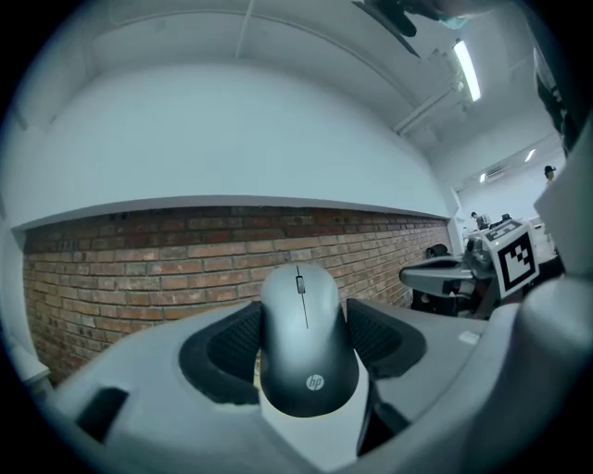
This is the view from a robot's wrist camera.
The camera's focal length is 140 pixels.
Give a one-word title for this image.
Mouse
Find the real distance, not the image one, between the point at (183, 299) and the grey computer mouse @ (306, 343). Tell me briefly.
That's roughly 58.9 centimetres.
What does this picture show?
A fisheye view of an HP computer mouse held between the black pads of a gripper, with a brick wall behind it.
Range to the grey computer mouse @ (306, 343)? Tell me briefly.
Maybe 6.9 centimetres.
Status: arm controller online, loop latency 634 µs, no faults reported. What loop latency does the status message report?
634 µs
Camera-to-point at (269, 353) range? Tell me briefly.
Depth: 7.1 centimetres.
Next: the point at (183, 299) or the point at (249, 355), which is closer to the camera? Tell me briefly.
The point at (249, 355) is in front.
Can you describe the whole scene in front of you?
Your gripper is holding a grey and black HP computer mouse between its dark pads. Behind it is a brick wall with a plain white section above, and a bright ceiling light is on at the upper right. To the right there is a device with a black and white square marker, and people can be seen in the background.
